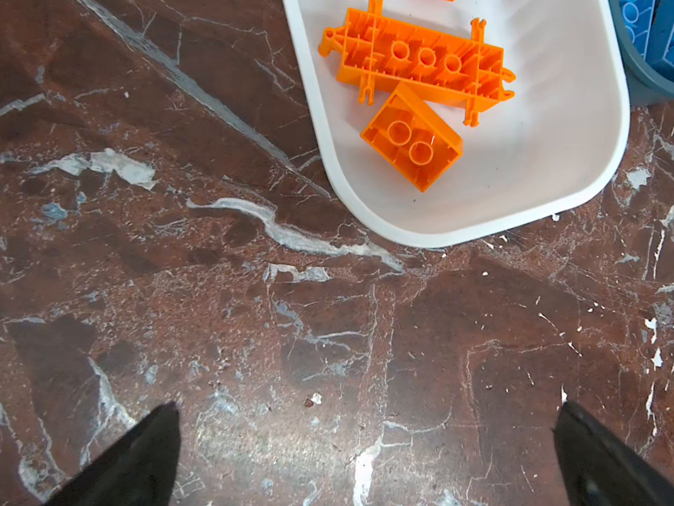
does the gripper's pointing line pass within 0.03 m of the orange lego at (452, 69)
Nope

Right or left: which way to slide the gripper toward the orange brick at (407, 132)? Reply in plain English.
Relative to my fingers, the orange brick at (407, 132) is on my right.

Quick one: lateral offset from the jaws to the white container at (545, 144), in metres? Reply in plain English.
To be in line with the white container at (545, 144), the fingertips should slide 0.116 m right.

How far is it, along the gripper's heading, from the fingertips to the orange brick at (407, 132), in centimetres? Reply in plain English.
Projected onto the approach axis, the distance from the fingertips to the orange brick at (407, 132) comes to 14.4 cm.

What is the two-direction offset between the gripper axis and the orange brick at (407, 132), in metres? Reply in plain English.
To line the gripper up with the orange brick at (407, 132) in its own frame, it should move 0.025 m right and 0.030 m up.

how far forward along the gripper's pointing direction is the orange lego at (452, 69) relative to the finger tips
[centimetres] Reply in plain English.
Projected onto the approach axis, the distance from the fingertips to the orange lego at (452, 69) comes to 17.3 cm.

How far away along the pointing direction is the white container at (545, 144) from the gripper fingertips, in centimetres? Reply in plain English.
The approach-axis offset between the TCP and the white container at (545, 144) is 16.8 cm.

